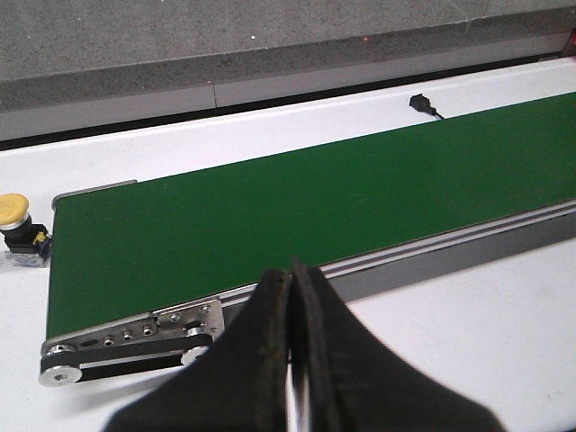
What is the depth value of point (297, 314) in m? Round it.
0.11 m.
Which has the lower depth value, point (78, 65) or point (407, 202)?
Point (407, 202).
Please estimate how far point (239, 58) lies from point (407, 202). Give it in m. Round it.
0.30 m.
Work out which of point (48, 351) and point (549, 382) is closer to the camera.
Point (48, 351).
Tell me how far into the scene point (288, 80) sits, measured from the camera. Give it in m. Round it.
0.63 m.
